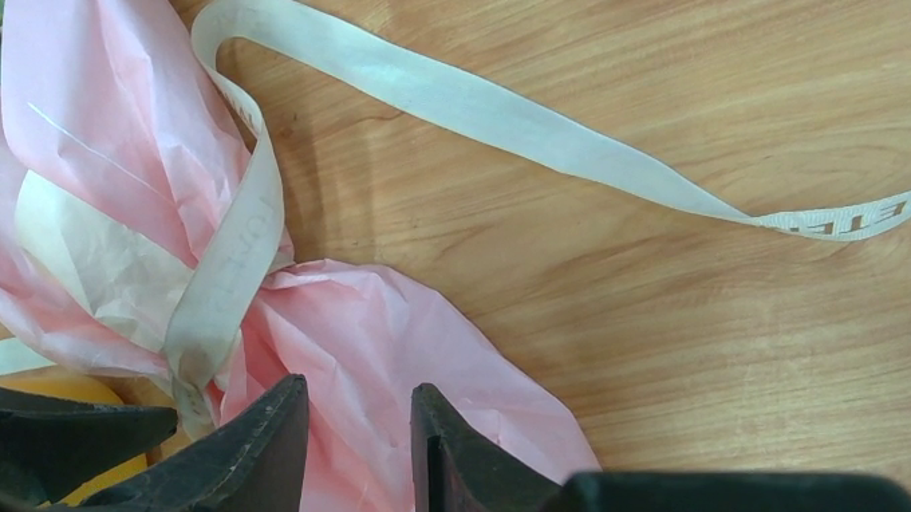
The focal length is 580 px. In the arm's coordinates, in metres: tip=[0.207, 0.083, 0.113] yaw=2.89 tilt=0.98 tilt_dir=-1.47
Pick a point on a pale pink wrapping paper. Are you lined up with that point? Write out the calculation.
Pale pink wrapping paper: pixel (107, 119)
Spot straight below the gripper: (467, 368)
Gap right in the picture ≈ -0.149 m
Gap up in the picture ≈ 0.108 m
Picture right, in the arm's axes = (cos(yaw), sin(yaw)) = (cos(2.89), sin(2.89)) = (-0.969, 0.249)
Picture up, in the arm's axes = (-sin(yaw), cos(yaw)) = (-0.249, -0.969)
Move = gap right × picture right + gap up × picture up = -0.149 × (-0.969, 0.249) + 0.108 × (-0.249, -0.969) = (0.117, -0.142) m
New position = tip + move = (0.207, 0.083) + (0.117, -0.142) = (0.324, -0.059) m
Length of the move = √(0.117² + (-0.142)²) = 0.184 m
Lined up (within 0.02 m)? 0.184 ≥ 0.02, so no
